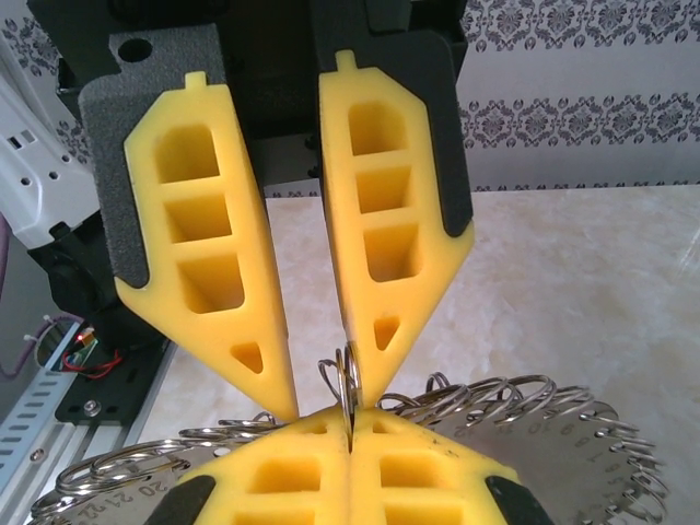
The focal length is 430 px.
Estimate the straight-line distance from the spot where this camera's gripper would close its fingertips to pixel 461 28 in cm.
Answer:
10.2

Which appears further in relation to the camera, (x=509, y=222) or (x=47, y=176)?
(x=509, y=222)

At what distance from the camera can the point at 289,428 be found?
3.14 inches

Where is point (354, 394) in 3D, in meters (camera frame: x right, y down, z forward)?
(0.001, 0.025, 0.086)

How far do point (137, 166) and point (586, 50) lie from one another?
0.626m

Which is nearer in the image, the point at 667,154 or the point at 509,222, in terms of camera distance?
the point at 509,222

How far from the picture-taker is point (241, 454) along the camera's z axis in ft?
0.230

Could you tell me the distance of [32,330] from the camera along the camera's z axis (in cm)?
45.4

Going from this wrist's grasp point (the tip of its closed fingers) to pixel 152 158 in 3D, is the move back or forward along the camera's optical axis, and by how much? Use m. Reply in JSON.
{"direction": "back", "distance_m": 0.017}

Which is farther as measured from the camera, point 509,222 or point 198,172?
point 509,222

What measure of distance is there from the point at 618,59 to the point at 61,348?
735 millimetres

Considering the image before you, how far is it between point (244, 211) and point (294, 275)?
422 millimetres

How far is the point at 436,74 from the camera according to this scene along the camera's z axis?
8.2cm

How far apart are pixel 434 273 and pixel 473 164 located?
0.612m

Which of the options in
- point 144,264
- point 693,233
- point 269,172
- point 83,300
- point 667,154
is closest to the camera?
point 144,264

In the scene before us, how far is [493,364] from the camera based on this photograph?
0.390 meters

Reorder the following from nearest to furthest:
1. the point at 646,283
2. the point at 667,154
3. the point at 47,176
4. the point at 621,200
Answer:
the point at 47,176
the point at 646,283
the point at 621,200
the point at 667,154

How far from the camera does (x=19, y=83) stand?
22.68 inches

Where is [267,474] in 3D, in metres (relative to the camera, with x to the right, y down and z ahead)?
(-0.014, 0.034, 0.070)

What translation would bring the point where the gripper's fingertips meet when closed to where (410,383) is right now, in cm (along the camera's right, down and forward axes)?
(5.3, 6.8, 28.8)

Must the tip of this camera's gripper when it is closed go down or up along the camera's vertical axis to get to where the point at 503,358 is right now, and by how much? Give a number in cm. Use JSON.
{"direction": "down", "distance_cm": 4.8}

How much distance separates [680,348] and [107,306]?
1.663ft

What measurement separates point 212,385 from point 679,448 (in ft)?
1.254

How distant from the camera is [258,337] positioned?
0.077 meters

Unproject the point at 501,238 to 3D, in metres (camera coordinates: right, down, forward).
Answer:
(0.184, -0.034, 0.524)

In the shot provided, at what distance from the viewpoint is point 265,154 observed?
12.5 cm

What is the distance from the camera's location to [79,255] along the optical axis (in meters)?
0.325
